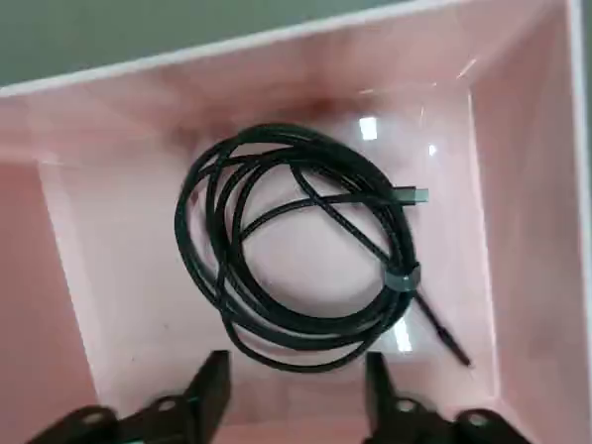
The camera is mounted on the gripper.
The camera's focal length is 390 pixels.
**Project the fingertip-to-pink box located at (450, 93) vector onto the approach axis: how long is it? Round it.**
It's 0.10 meters.

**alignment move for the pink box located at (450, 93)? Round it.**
Shift 0.09 meters right and 0.13 meters up.

